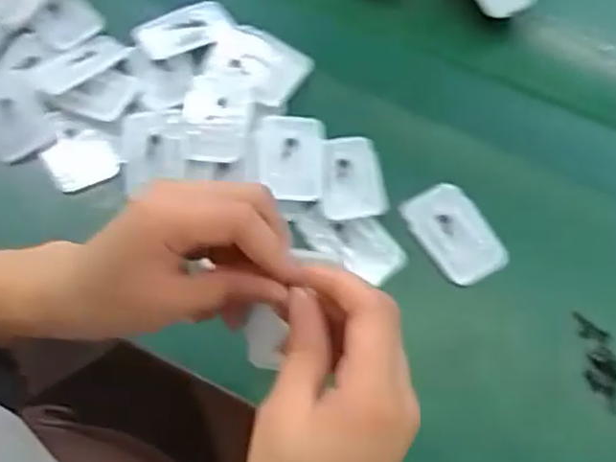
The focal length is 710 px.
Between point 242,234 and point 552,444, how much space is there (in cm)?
24.0

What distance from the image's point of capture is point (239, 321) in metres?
0.346

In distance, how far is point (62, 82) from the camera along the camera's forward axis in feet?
1.680

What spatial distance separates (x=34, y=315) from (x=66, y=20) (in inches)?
11.79

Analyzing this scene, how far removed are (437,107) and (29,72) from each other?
1.008ft

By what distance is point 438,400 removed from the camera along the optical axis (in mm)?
437

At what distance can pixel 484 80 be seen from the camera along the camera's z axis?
1.836 ft

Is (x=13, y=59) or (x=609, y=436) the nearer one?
(x=609, y=436)

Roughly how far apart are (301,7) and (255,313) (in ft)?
1.077

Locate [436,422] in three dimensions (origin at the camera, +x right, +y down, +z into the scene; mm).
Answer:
(77, 115, 431)

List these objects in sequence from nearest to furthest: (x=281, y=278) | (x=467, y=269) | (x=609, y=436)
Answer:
(x=281, y=278), (x=609, y=436), (x=467, y=269)

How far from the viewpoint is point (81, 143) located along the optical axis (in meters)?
0.506

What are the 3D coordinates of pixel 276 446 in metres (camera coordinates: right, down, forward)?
(-0.012, 0.084, 0.279)

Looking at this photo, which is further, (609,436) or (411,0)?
(411,0)

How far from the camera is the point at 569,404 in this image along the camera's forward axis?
1.438 feet

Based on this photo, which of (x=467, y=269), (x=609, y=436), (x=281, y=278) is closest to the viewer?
(x=281, y=278)

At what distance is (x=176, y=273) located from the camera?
0.320m

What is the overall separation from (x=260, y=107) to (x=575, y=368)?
0.274 meters

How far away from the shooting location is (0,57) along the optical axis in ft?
1.726

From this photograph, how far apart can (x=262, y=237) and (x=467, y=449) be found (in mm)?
200

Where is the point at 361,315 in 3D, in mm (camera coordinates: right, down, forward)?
(22, 34, 288)

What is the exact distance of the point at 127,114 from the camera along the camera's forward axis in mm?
511

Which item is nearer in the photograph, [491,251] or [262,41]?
[491,251]
